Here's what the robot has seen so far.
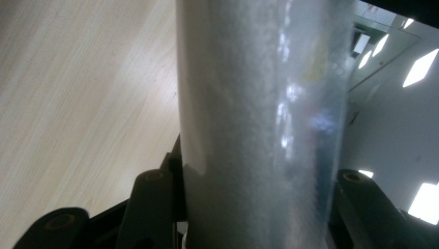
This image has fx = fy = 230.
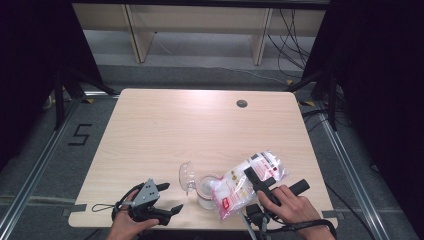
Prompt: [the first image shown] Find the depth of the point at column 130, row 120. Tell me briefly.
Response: 0.285 m.

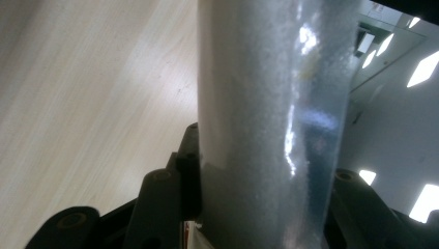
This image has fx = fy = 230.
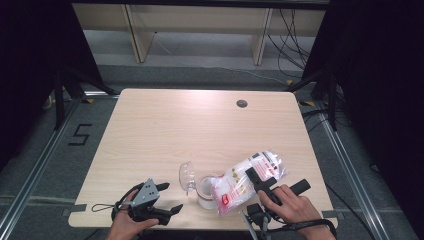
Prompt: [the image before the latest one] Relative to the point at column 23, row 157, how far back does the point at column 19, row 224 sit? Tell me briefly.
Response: Approximately 0.028 m.

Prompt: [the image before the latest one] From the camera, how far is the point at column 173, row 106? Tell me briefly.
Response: Roughly 0.373 m.

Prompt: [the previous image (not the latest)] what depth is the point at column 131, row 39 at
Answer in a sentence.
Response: It's roughly 0.219 m from the lens.

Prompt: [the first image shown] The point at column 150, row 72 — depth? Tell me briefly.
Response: About 0.278 m from the camera.

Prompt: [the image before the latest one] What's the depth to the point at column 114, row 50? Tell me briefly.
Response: 0.207 m or so.

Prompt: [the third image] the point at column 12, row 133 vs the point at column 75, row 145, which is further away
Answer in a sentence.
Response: My answer is the point at column 75, row 145.

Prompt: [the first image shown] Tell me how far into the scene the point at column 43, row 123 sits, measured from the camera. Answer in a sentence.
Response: I'd estimate 0.178 m.

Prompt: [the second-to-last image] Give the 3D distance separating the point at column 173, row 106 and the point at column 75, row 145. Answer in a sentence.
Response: That's roughly 0.176 m.

